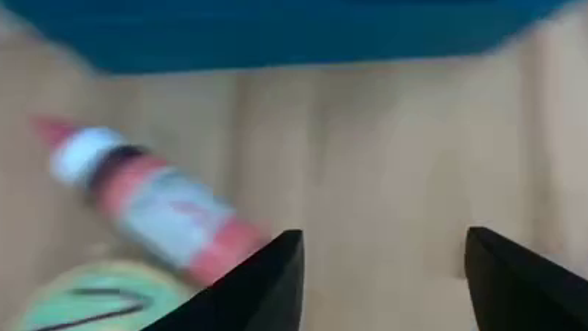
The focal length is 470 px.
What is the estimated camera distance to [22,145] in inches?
9.54

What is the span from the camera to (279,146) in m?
0.25

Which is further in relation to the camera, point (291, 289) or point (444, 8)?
point (444, 8)

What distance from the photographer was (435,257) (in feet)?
0.78

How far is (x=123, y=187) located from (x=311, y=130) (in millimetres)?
95

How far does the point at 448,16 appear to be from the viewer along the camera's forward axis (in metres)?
0.20

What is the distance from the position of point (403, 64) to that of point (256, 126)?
0.09m

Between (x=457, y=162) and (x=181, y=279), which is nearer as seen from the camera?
(x=181, y=279)

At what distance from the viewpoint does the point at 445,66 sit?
26.2 centimetres

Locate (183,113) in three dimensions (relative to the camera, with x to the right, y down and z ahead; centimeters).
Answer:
(-5.5, -2.6, 25.0)

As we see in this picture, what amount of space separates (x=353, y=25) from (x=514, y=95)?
0.11 meters

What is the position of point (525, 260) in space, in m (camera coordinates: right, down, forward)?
(0.042, 0.017, 0.081)

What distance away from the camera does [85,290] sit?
0.659 feet

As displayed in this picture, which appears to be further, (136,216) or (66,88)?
(66,88)

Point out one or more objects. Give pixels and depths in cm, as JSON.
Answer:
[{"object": "green donut", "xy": [92, 309], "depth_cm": 20.0}, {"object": "red-and-white bottle", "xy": [151, 209], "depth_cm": 20.5}]

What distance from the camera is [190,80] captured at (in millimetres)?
254

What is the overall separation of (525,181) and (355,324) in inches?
4.76

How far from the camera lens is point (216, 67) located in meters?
0.25
